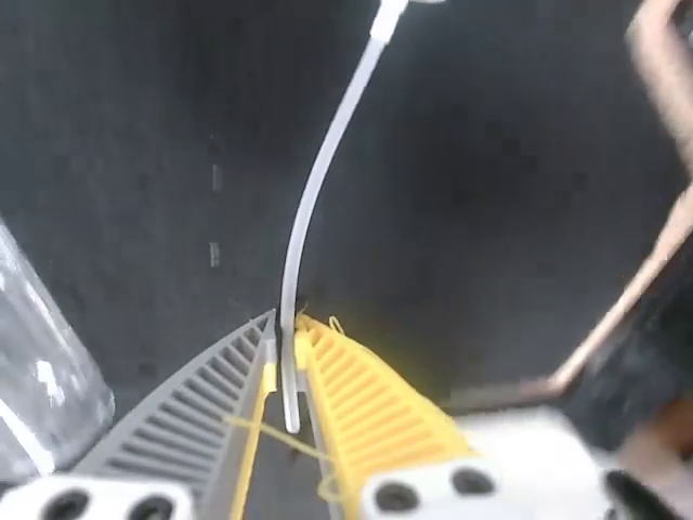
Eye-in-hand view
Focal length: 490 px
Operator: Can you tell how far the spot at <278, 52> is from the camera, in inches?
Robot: 5.8 in
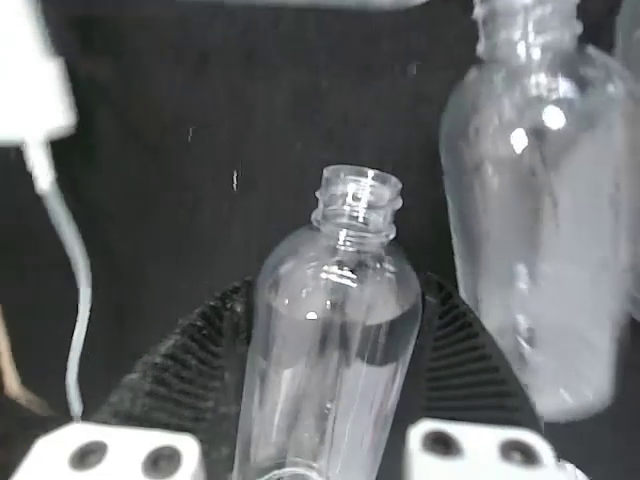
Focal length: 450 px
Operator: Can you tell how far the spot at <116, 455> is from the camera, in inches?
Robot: 2.9 in
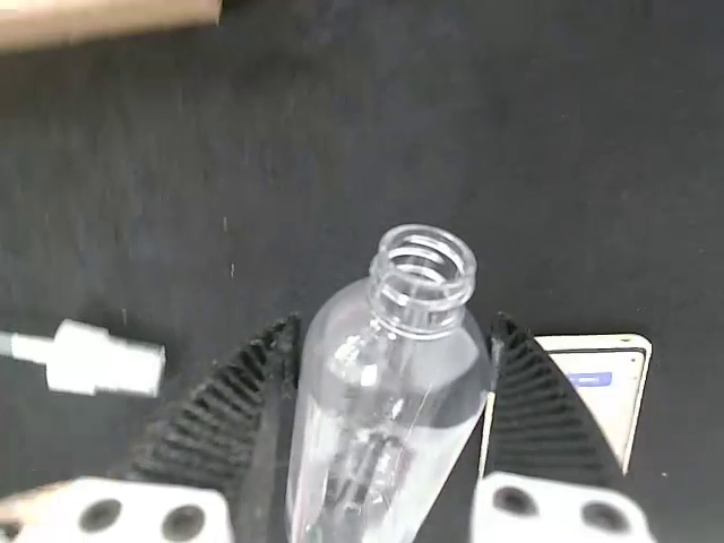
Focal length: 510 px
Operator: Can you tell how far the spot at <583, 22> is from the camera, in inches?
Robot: 7.9 in
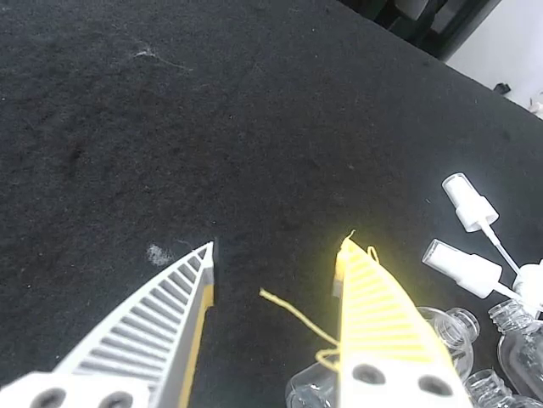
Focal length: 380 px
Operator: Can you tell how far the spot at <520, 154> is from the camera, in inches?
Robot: 14.3 in
